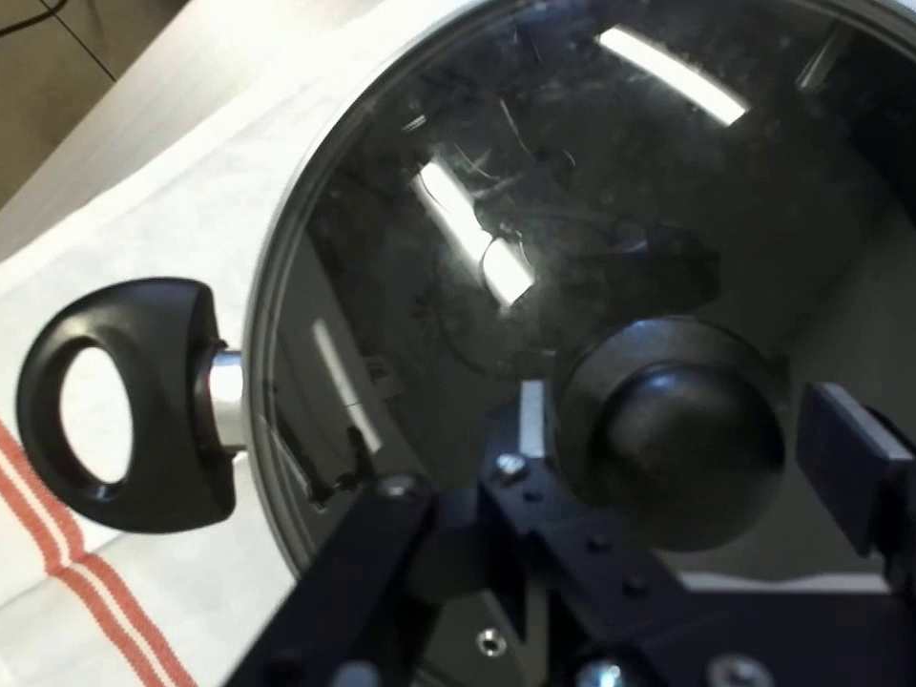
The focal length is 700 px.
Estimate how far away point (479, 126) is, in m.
0.180
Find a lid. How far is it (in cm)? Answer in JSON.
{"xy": [633, 184], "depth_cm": 17.8}
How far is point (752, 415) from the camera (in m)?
0.159
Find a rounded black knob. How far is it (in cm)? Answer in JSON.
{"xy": [687, 437], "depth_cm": 15.9}
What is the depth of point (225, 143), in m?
0.303
